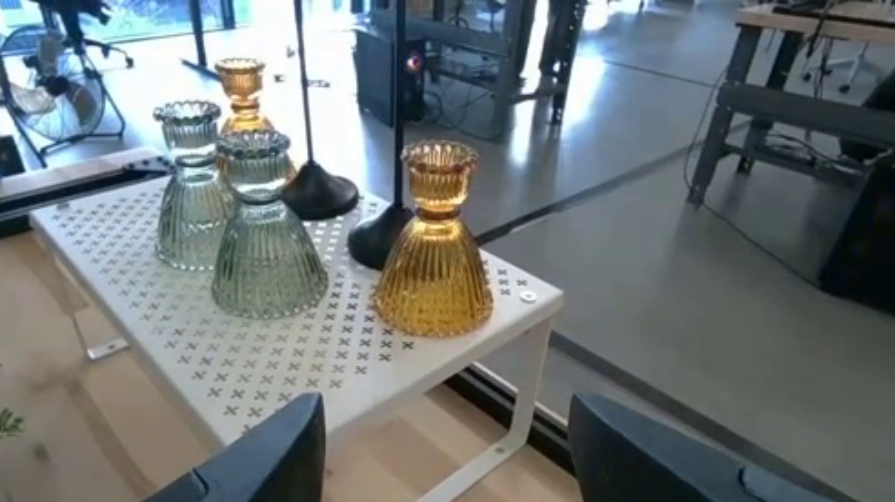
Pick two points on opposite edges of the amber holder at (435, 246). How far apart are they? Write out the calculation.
Actual span ≈ 10.4 cm
Edge pixels: (416, 143), (438, 337)
Span in the image = √((438 − 416)² + (337 − 143)²) = 195 px
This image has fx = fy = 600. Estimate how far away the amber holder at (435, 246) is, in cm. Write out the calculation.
Depth = focal length × actual span ÷ span in the image = 600 × 10.4 ÷ 195 = 32.0 cm
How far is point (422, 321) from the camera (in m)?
0.324
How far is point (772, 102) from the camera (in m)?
2.430
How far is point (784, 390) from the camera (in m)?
1.844
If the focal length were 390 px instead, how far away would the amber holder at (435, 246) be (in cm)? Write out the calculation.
Depth = focal length × actual span ÷ span in the image = 390 × 10.4 ÷ 195 = 20.8 cm
